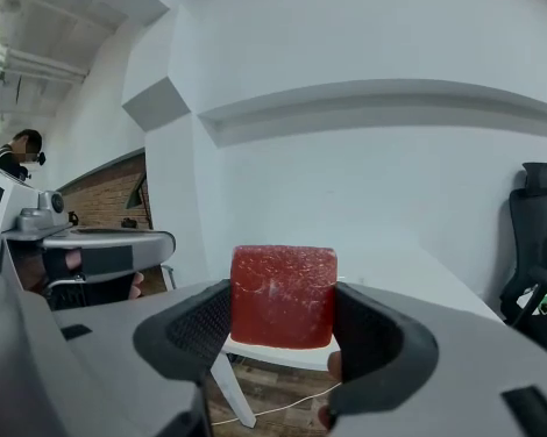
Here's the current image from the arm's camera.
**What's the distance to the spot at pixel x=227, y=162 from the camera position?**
89.6 centimeters.

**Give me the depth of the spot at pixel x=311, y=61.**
51.4 centimeters.

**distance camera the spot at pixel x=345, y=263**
67.2 centimeters.

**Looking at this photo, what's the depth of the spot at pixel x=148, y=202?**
108.9 centimeters.

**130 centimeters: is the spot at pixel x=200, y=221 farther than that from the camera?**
No.

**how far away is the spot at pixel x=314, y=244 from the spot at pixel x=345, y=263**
19.7 centimeters.

